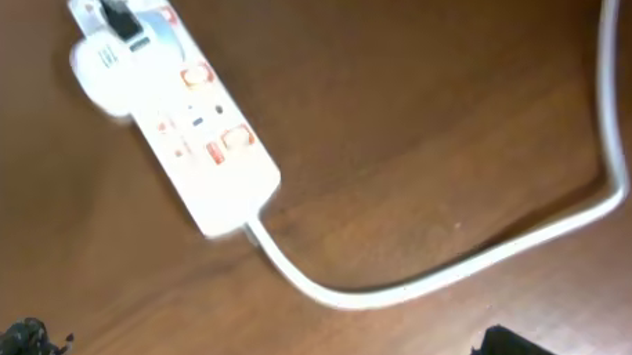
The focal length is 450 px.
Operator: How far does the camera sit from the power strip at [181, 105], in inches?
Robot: approximately 11.8 in
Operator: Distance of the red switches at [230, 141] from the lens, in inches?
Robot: approximately 11.8 in
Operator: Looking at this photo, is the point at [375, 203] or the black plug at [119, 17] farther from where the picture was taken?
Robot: the point at [375, 203]
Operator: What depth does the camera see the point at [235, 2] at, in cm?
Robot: approximately 35.3 cm
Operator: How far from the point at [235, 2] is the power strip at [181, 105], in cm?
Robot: approximately 10.9 cm
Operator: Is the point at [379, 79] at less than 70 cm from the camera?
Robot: yes
